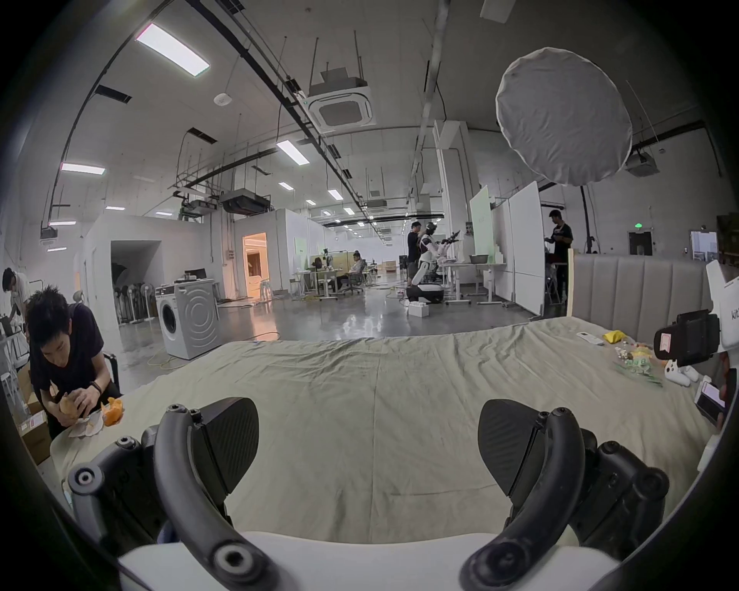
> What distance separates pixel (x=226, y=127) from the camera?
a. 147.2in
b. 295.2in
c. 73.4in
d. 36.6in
a
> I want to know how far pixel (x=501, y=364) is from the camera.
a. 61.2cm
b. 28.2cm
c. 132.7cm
a
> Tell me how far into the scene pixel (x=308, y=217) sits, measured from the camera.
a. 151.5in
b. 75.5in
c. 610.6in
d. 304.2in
d
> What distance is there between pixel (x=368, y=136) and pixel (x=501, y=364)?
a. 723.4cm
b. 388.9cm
a
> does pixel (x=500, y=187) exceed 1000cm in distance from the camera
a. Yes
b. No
b
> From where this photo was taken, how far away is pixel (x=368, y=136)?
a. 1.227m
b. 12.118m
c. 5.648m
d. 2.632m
c
